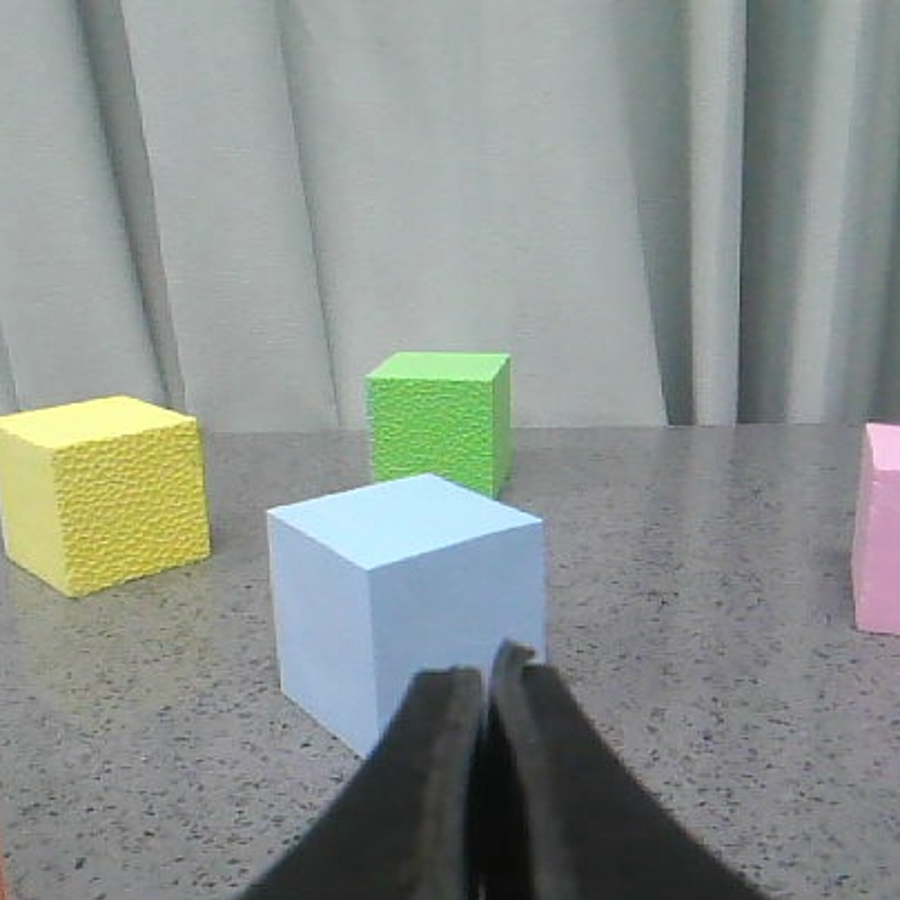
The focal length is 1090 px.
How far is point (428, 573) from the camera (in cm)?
29.5
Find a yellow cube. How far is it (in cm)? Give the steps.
Pixel: (103, 506)
Edge pixels: (1, 512), (203, 477)
Size in pixels = sqrt((203 - 1)^2 + (512 - 477)^2) = 205 px
Actual size ≈ 8.2 cm
Distance = focal length * actual size / size in pixels = 1090 * 8.2 / 205 = 43.6 cm
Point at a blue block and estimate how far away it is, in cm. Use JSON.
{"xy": [404, 578], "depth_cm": 29.0}
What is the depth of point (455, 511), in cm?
32.4
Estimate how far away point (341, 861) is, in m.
0.078
